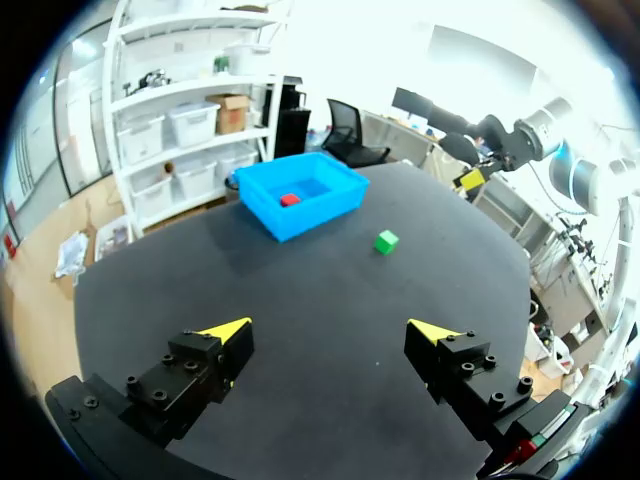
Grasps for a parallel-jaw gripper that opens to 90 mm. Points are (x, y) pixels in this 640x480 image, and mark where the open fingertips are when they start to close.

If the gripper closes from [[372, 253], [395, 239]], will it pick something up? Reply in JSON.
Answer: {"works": true}

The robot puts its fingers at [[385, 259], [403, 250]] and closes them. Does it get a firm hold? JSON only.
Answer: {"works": false, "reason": "slips"}

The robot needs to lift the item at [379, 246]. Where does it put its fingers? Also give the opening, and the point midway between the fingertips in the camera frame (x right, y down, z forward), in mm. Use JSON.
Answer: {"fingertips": [[370, 250], [399, 244]], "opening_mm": 75, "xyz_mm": [108, 4, 393]}

